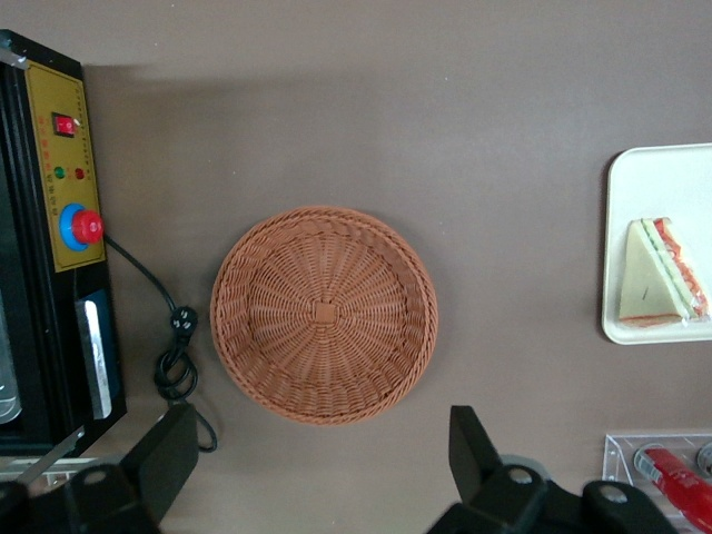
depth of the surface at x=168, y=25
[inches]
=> ~21.4 in
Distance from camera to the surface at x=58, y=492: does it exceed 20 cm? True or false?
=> false
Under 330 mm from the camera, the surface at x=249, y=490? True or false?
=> false
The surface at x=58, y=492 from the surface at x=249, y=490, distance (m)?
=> ~0.639 m
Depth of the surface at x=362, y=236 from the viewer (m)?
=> ~0.555 m
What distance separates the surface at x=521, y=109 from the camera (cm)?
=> ~55.2 cm
